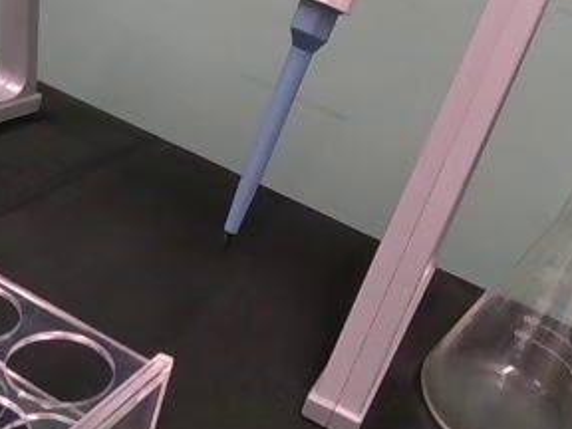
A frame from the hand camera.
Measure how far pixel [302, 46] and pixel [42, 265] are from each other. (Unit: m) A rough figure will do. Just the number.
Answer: 0.17
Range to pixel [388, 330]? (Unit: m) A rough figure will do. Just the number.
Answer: 0.33
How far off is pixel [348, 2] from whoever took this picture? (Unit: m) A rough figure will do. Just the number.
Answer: 0.30
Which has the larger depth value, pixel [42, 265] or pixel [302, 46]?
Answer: pixel [42, 265]
